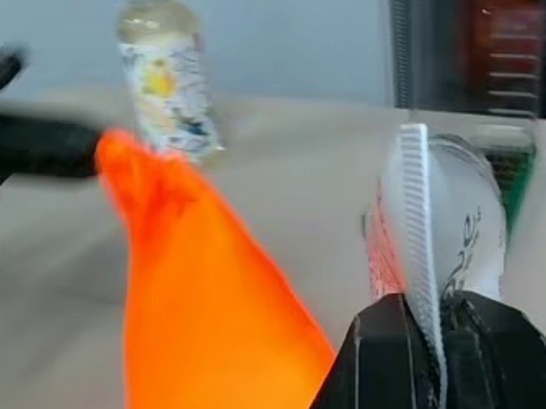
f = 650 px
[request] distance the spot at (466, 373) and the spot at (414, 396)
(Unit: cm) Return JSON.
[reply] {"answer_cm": 0.7}
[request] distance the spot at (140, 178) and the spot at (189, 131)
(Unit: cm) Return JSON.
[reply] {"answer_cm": 32.4}
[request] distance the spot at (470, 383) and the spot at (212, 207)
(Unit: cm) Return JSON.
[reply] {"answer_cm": 19.6}
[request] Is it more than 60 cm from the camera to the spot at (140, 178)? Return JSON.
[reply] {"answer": false}
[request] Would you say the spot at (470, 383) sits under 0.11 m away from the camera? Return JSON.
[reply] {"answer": true}
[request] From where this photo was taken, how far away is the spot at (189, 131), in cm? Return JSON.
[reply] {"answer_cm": 57.9}
